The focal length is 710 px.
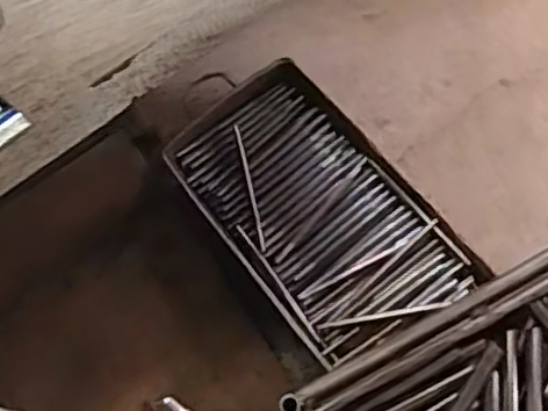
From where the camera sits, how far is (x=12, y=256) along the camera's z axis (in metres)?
1.348

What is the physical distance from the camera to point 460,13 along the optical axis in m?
1.585

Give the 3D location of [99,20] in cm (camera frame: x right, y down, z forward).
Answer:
(-14.8, -15.7, 60.1)

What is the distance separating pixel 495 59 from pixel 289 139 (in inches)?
20.12

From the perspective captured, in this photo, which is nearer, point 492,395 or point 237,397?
point 492,395

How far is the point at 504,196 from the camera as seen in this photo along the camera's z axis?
142.4cm

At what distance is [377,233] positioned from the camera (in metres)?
1.281

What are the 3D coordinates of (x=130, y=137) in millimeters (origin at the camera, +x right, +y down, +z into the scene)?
(-274, -130, 1353)

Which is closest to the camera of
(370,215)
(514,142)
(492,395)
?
(492,395)

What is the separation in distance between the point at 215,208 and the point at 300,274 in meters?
0.217

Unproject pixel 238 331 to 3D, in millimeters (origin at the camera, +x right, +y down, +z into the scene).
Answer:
(-66, 235, 1331)

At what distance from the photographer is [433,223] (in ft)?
4.114

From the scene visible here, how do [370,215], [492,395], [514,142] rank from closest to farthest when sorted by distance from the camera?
[492,395] < [370,215] < [514,142]

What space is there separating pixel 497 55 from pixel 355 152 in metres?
0.445

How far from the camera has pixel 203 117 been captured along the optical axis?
4.528ft

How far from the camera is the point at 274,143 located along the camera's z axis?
1.366 meters

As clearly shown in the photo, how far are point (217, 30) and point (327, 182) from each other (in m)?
0.626

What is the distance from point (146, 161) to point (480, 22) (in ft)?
2.583

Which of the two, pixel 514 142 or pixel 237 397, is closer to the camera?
pixel 237 397

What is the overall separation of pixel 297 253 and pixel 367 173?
19.7cm

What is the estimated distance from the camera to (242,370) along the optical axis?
1.328 meters

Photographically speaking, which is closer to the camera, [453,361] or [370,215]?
[453,361]

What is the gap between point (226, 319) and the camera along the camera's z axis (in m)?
1.337
